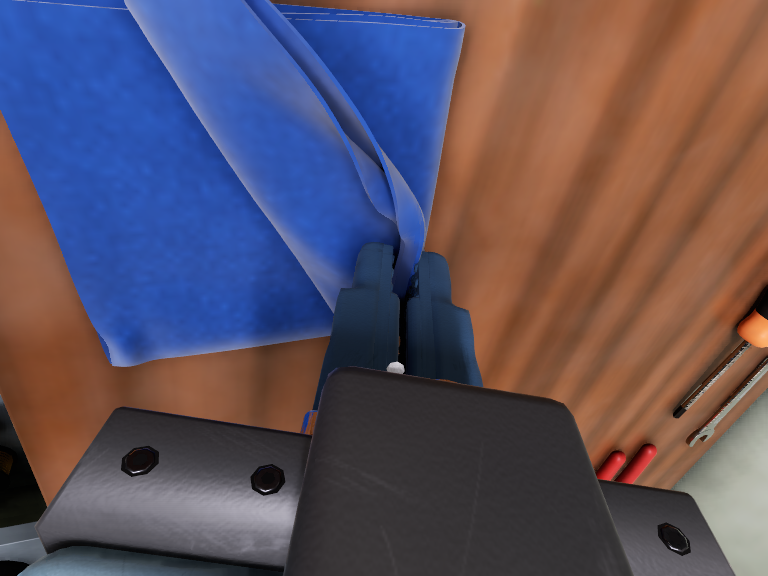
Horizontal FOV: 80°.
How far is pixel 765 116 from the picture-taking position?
0.236m

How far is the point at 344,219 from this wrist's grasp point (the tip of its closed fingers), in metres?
0.028

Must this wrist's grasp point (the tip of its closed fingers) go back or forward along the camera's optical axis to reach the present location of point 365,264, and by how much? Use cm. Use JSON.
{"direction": "back", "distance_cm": 2.2}

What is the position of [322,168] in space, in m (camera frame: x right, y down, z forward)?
(-0.019, -0.037, 0.144)

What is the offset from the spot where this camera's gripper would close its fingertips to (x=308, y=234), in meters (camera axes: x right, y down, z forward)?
(-0.031, -0.016, 0.001)

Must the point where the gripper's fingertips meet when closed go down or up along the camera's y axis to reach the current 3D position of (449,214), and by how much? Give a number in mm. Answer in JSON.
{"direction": "up", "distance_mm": 31}

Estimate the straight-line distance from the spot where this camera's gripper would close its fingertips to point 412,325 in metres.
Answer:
0.042

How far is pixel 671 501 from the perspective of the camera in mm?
74

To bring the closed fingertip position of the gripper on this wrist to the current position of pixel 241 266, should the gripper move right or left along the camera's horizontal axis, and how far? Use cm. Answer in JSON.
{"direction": "left", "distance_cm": 6.3}

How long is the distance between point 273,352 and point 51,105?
0.131m

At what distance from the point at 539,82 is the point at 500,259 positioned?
0.281 feet

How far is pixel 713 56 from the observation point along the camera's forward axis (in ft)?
0.666

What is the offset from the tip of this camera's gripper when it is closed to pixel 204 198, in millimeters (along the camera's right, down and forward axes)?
(-70, -30, 8)

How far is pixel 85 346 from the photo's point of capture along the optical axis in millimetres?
189

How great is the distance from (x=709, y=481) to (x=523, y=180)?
20.79 inches

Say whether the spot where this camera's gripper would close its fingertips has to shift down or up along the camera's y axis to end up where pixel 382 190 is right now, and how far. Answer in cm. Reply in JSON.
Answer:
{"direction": "up", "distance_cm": 2.7}

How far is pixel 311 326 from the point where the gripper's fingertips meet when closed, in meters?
0.071

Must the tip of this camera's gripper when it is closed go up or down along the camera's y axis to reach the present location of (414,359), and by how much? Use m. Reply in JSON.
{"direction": "down", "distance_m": 0.019}

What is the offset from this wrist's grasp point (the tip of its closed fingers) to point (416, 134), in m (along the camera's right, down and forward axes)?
(0.007, -0.055, 0.012)

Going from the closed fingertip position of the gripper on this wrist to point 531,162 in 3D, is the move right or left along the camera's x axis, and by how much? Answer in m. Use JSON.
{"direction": "right", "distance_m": 0.061}
